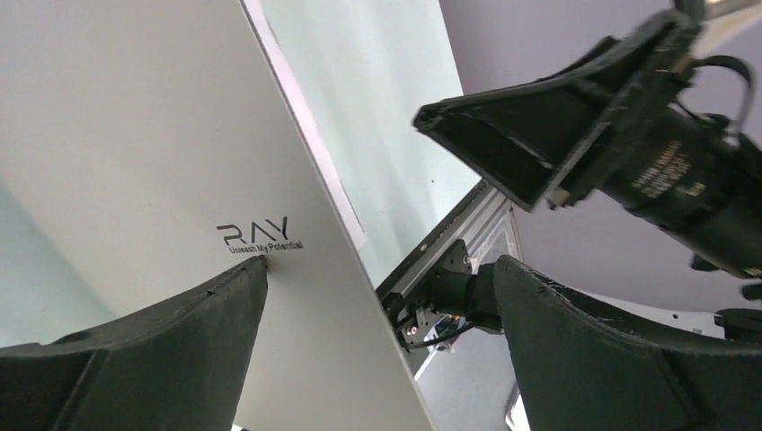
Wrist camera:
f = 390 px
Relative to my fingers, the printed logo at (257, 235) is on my left.
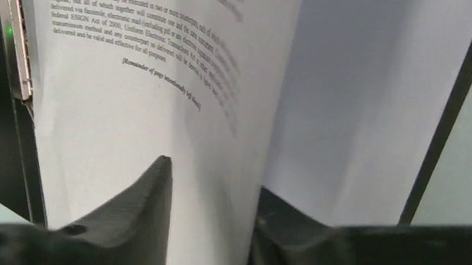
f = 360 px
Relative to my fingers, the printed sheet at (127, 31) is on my left.
